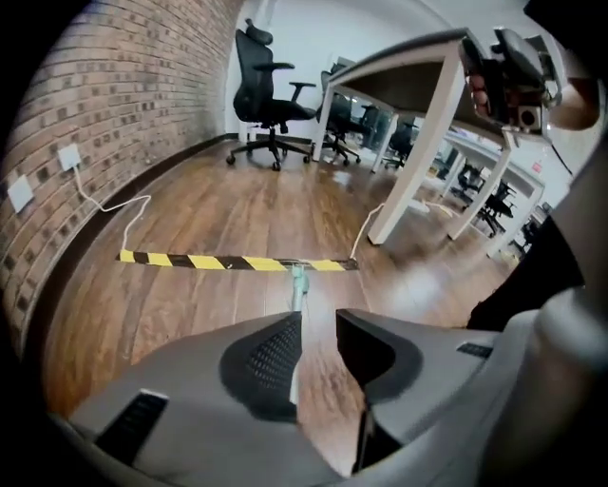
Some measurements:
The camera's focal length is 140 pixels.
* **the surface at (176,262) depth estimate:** 12.7 in
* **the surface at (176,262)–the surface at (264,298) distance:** 11.3 in
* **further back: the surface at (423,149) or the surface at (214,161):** the surface at (214,161)
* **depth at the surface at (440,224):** 30.8 in
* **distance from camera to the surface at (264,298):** 12.6 in
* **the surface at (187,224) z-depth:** 16.9 in
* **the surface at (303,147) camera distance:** 63.4 in
